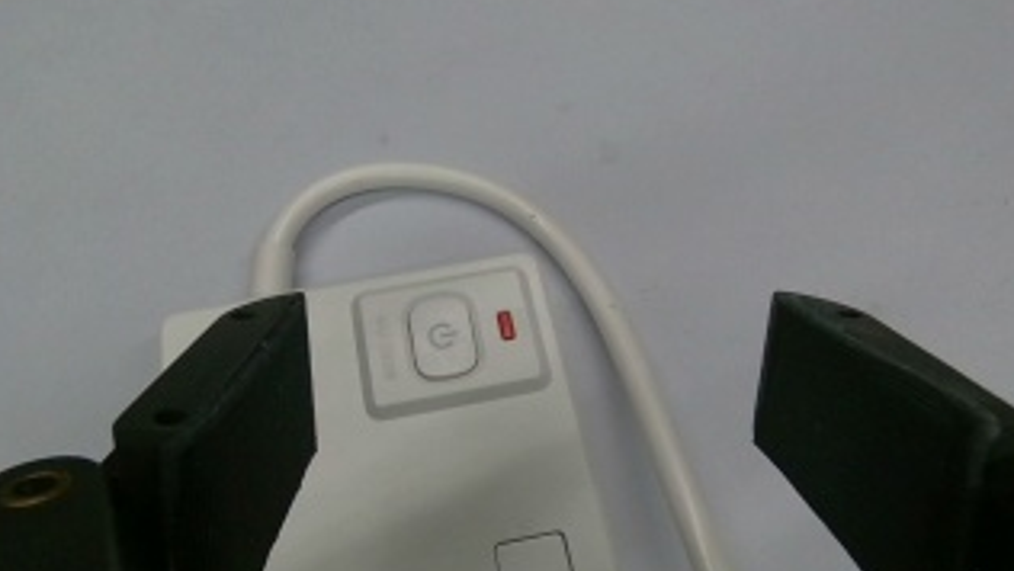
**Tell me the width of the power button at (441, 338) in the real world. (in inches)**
0.5

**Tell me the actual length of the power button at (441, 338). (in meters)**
0.019

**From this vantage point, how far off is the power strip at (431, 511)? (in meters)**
0.136

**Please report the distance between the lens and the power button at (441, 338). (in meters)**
0.148

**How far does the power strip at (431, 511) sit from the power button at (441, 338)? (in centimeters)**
3.6

